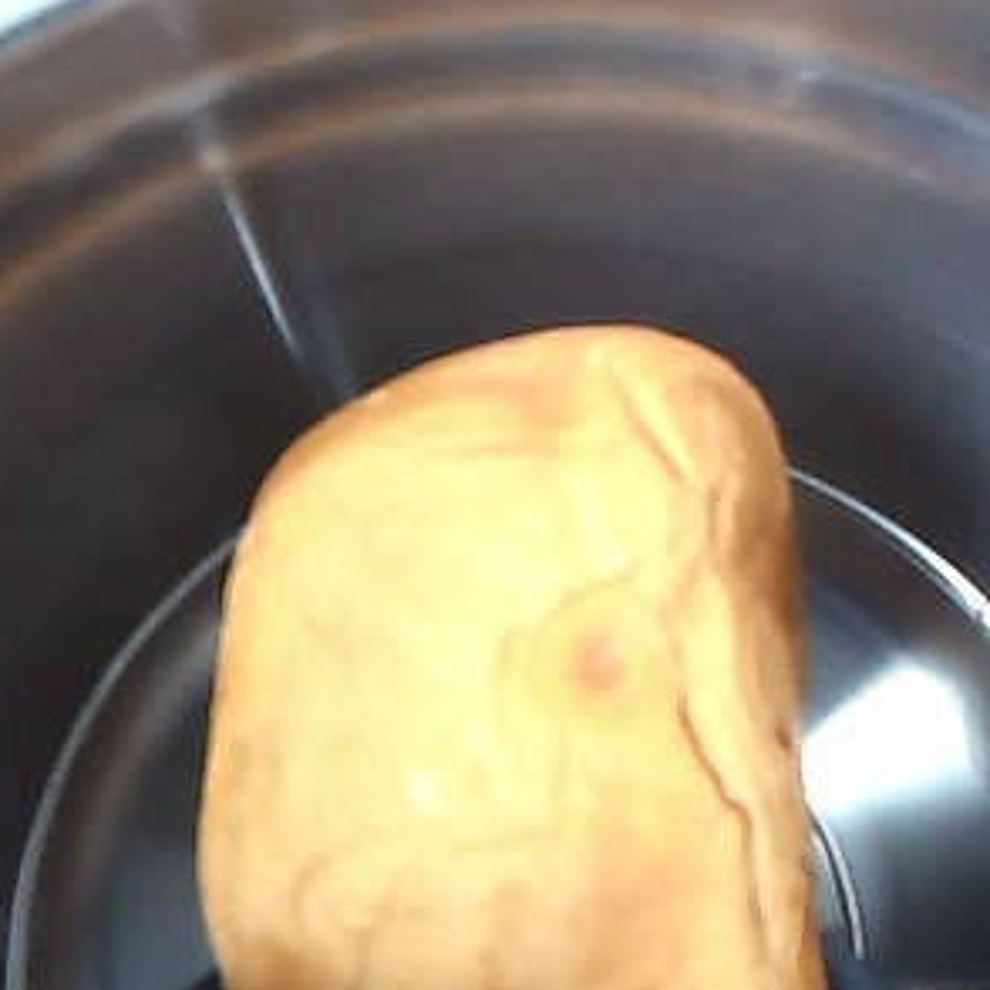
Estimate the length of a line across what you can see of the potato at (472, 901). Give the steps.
Real span ≈ 3.9 cm
Opposite edges: (205, 921), (813, 877)
Span in pixels = √((813 − 205)² + (921 − 877)²) = 610 px
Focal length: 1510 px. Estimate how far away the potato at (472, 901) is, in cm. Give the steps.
Depth = focal length × real span ÷ span in pixels = 1510 × 3.9 ÷ 610 = 9.7 cm
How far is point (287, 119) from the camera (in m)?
0.119
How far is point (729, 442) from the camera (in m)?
0.102
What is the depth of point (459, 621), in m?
0.094
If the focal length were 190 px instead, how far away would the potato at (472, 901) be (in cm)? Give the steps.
Depth = focal length × real span ÷ span in pixels = 190 × 3.9 ÷ 610 = 1.2 cm
